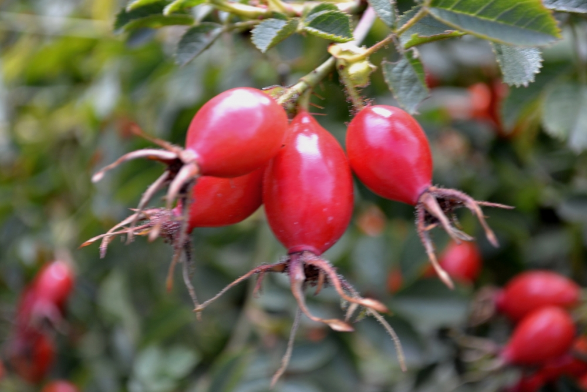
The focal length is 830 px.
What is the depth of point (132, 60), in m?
0.227
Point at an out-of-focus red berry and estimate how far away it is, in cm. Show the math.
Position in the image: (536, 293)
Edges: (496, 301), (578, 285)
Size in pixels = √((578 - 496)² + (301 - 285)²) = 84 px
Physical size ≈ 2.1 cm
Depth = focal length × physical size / size in pixels = 830 × 2.1 / 84 = 20.8 cm
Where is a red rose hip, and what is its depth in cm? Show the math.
Position in the image: (408, 173)
Edges: (358, 113), (496, 245)
Size in pixels = √((496 - 358)² + (245 - 113)²) = 191 px
Physical size ≈ 2.9 cm
Depth = focal length × physical size / size in pixels = 830 × 2.9 / 191 = 12.6 cm
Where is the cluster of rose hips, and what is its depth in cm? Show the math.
Position in the image: (292, 187)
Edges: (95, 178), (500, 205)
Size in pixels = √((500 - 95)² + (205 - 178)²) = 406 px
Physical size ≈ 6.2 cm
Depth = focal length × physical size / size in pixels = 830 × 6.2 / 406 = 12.7 cm
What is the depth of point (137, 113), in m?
0.240
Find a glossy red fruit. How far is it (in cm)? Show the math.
Position in the image: (309, 189)
Edges: (309, 250), (310, 115)
Size in pixels = √((310 - 309)² + (250 - 115)²) = 135 px
Physical size ≈ 2.1 cm
Depth = focal length × physical size / size in pixels = 830 × 2.1 / 135 = 12.9 cm
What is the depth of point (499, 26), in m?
0.118
